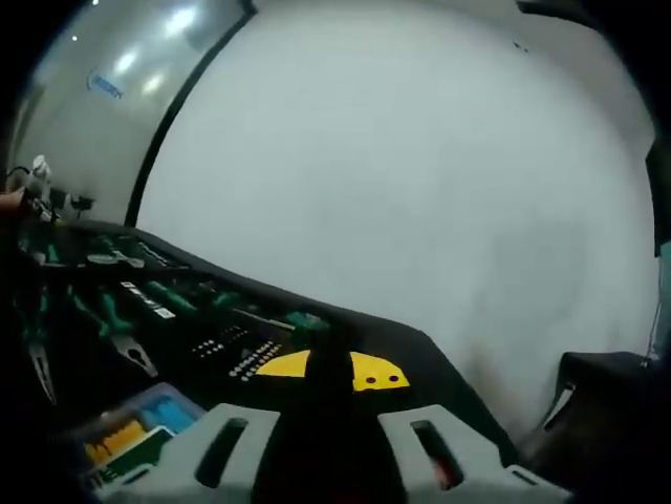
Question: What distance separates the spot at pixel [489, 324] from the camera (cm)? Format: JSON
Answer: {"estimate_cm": 49.7}

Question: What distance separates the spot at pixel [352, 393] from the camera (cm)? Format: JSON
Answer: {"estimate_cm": 7.0}

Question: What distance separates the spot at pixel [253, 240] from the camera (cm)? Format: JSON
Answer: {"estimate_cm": 62.8}

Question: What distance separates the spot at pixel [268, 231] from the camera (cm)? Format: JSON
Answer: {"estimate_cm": 62.0}

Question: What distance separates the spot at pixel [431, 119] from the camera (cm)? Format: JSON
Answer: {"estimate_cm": 54.9}

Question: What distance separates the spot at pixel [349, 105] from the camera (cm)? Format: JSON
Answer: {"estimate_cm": 59.6}

